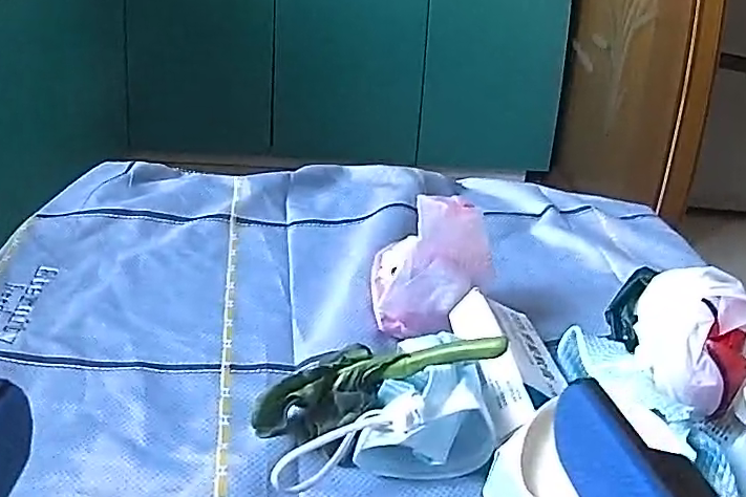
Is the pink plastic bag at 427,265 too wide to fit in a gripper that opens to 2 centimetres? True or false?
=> True
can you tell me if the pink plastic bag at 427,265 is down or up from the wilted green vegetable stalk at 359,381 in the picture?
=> Up
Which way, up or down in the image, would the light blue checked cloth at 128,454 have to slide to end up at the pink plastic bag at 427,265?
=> Up
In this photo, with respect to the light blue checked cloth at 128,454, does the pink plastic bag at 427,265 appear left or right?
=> Right
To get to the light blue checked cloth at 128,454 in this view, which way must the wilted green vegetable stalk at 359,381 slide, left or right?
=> Left
